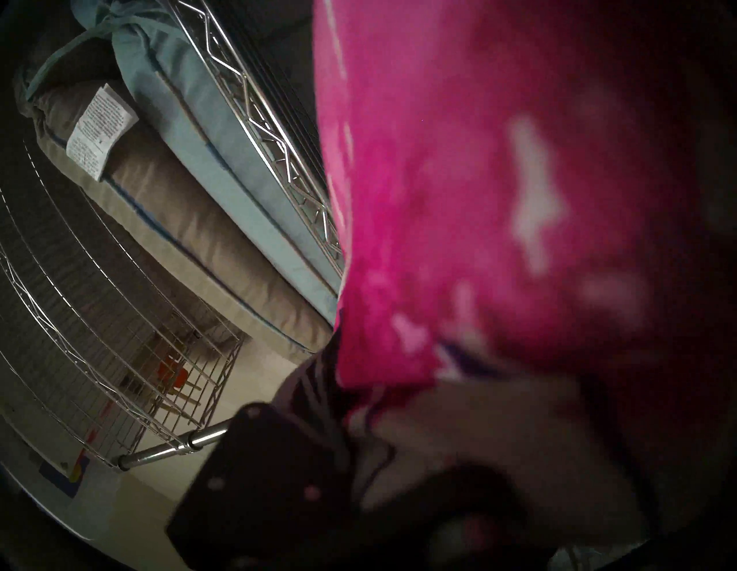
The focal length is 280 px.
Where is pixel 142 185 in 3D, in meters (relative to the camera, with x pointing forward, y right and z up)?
(0.245, -0.223, 0.097)

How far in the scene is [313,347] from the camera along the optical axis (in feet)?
1.288

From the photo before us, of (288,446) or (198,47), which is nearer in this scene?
(288,446)

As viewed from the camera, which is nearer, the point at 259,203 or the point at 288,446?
the point at 288,446

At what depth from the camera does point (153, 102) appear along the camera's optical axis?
0.219m

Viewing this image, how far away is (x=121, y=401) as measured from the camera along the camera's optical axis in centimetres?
33.8

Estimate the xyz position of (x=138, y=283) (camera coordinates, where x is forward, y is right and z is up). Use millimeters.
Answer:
(694, -625, 0)

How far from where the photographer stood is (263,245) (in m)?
0.318

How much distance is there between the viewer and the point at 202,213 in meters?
0.281

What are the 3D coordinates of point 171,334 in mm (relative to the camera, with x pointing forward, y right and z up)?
(754, -565, -148)

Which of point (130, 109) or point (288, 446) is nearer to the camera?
point (288, 446)

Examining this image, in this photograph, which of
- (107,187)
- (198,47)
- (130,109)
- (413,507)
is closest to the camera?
(413,507)

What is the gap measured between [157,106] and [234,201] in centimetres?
11.8

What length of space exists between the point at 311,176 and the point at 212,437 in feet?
1.303

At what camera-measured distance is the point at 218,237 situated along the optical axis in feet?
0.966

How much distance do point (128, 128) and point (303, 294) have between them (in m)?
0.256

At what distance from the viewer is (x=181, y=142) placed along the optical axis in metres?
0.246

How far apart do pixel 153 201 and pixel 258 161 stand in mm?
117

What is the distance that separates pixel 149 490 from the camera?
1332mm

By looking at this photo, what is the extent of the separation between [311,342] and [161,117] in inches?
12.26

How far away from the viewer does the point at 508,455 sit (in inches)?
1.67

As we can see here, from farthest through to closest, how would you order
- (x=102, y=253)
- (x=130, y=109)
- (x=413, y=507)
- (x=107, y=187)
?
(x=102, y=253) → (x=107, y=187) → (x=130, y=109) → (x=413, y=507)

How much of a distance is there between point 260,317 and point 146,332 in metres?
0.561
